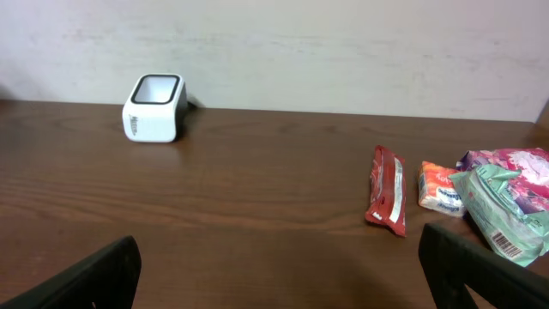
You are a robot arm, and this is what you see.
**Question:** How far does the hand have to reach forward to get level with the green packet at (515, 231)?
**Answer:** 14.4 centimetres.

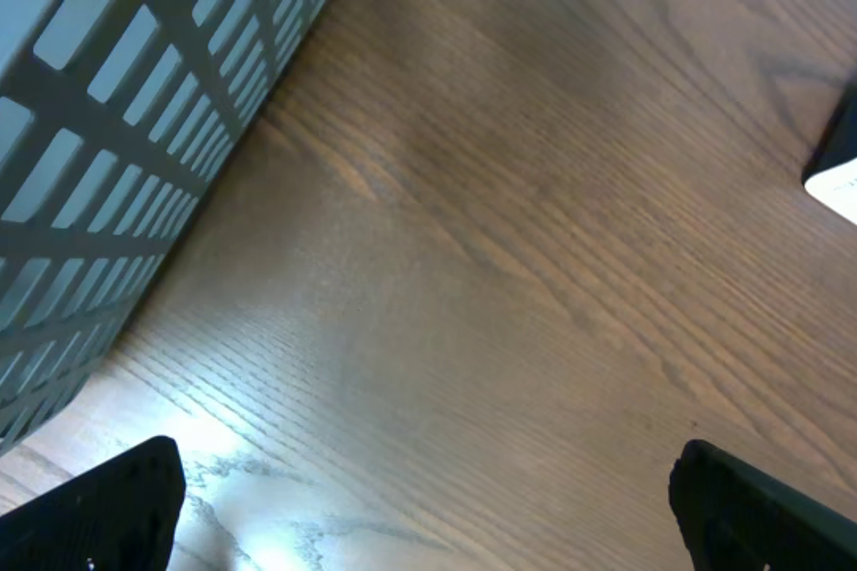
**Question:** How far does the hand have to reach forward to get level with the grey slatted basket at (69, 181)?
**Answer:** 7.0 centimetres.

